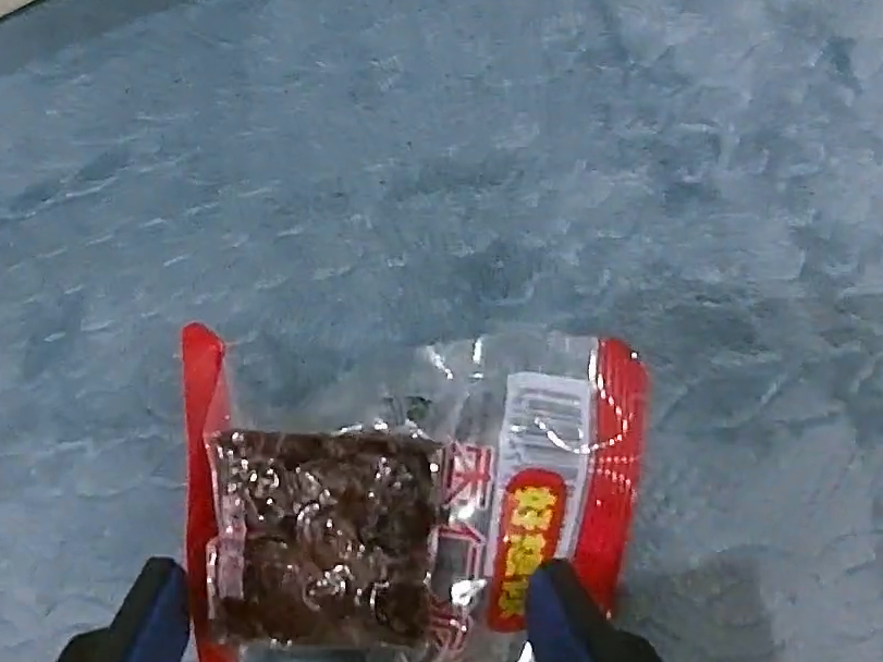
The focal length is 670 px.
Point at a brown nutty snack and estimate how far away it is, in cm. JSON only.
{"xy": [326, 518], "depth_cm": 11.9}
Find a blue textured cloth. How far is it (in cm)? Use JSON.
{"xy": [755, 71], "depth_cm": 11.9}
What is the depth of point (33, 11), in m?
0.178
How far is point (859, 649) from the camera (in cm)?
10.0
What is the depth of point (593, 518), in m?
0.116
